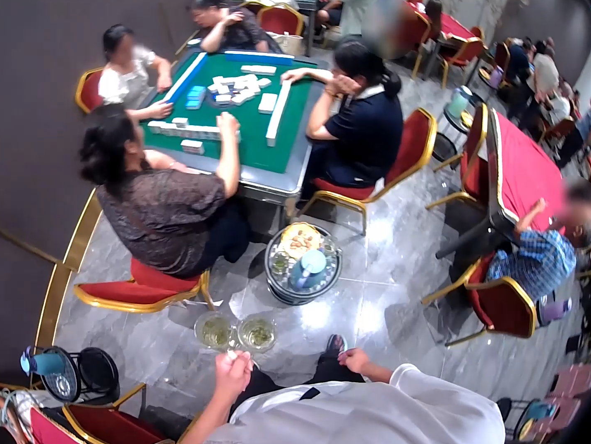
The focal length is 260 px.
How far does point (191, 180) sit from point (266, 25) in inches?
60.18

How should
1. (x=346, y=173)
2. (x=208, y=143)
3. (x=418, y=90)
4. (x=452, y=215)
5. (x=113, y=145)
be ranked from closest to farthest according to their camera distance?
(x=113, y=145) → (x=208, y=143) → (x=346, y=173) → (x=452, y=215) → (x=418, y=90)

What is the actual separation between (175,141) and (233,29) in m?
0.882

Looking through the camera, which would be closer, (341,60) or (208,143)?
(341,60)

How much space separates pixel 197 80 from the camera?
45.62 inches

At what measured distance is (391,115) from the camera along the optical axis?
92.3 cm

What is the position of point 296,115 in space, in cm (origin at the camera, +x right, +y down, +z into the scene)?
(1.4, -47.0, 106.6)

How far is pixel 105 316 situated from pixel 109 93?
1398 millimetres

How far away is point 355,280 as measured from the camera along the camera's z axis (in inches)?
61.02

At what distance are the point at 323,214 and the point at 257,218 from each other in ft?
1.399

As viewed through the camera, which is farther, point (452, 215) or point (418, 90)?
point (418, 90)

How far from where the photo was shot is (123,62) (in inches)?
37.17

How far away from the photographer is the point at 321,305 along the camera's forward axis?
5.078ft

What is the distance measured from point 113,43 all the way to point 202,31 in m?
0.904

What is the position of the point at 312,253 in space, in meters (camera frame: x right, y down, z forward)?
(0.066, 0.118, 0.944)

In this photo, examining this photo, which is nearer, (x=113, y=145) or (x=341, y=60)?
(x=113, y=145)

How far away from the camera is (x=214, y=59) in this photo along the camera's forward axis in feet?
4.219

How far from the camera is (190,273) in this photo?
3.435 feet

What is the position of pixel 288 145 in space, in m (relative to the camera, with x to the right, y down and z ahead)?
(-0.026, -0.315, 1.029)

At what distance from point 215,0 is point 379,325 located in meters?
2.211

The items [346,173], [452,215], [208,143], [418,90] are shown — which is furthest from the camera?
[418,90]

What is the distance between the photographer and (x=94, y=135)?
48.6 centimetres

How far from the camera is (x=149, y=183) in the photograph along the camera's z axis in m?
0.671
